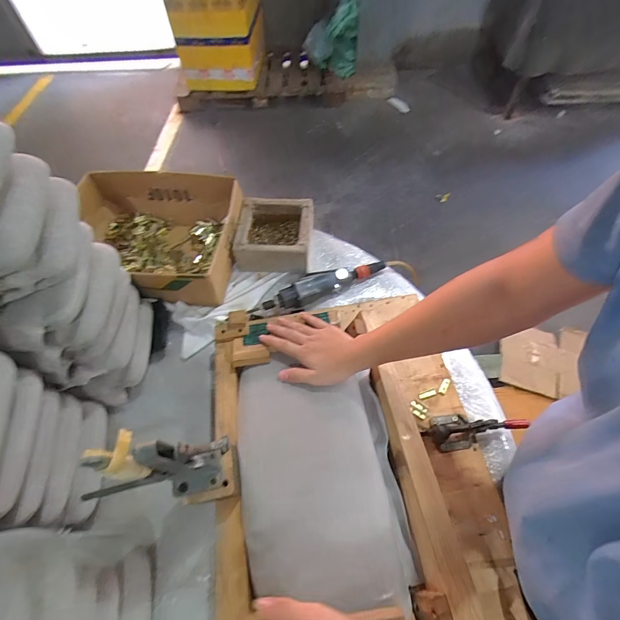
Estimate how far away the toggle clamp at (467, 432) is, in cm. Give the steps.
Edge pixels: (426, 437), (527, 420)
Physical span across the view ≈ 17.0 cm
Apparent span = √((527 - 426)² + (437 - 420)²) = 102 px
Focal length ≈ 340 px
Depth = focal length × physical span / apparent span = 340 × 17.0 / 102 = 56.7 cm
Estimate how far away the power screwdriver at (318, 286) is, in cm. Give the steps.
Edge pixels: (259, 318), (380, 261)
Physical span across the view ≈ 28.9 cm
Apparent span = √((380 - 259)² + (318 - 261)²) = 134 px
Depth = focal length × physical span / apparent span = 340 × 28.9 / 134 = 73.3 cm
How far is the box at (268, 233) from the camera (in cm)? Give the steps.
Edge pixels: (235, 235), (311, 235)
Physical span across the view ≈ 18.2 cm
Apparent span = 311 - 235 = 76 px
Depth = focal length × physical span / apparent span = 340 × 18.2 / 76 = 81.4 cm
